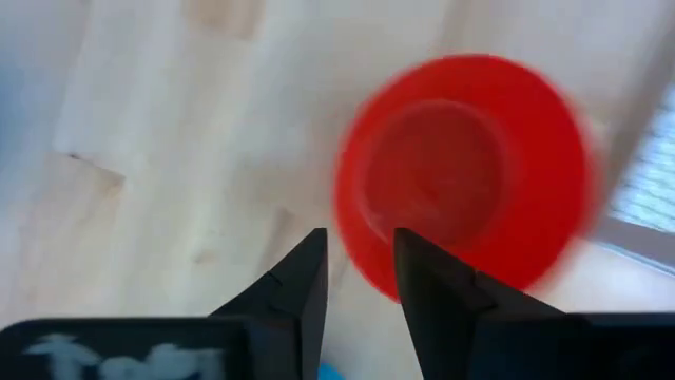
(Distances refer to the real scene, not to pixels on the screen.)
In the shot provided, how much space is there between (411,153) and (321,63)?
0.07 meters

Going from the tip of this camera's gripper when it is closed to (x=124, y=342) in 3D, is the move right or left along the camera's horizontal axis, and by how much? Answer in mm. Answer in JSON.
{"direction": "left", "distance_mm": 31}

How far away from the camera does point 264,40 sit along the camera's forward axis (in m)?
0.18

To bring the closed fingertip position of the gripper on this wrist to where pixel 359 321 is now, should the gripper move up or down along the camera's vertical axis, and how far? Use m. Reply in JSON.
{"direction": "down", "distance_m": 0.060}

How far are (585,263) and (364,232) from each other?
0.14m

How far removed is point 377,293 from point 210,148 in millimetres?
126

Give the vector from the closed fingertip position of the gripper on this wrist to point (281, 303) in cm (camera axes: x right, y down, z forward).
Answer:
(-2.0, 0.2, -4.7)

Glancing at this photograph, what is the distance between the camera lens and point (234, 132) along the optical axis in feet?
0.61

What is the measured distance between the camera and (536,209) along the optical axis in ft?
0.57

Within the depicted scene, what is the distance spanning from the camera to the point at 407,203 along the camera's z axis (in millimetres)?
188

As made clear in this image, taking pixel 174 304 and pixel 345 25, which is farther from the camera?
pixel 174 304

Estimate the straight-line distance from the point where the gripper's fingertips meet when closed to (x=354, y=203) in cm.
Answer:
7.3

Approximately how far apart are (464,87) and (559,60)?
0.205 ft

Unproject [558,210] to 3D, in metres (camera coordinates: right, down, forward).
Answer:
(0.109, 0.011, 0.166)

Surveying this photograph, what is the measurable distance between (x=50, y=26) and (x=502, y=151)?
245 mm

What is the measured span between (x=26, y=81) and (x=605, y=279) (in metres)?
0.34

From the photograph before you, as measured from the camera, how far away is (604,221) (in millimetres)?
196

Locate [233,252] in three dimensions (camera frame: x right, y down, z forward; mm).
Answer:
(-58, 37, 196)

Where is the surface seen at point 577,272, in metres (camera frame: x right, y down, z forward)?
(0.143, 0.050, 0.202)

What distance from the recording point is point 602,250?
20.0cm

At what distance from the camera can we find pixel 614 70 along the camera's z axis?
0.19 meters

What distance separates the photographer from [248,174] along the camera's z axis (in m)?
0.19

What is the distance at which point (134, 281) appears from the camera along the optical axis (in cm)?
19.8
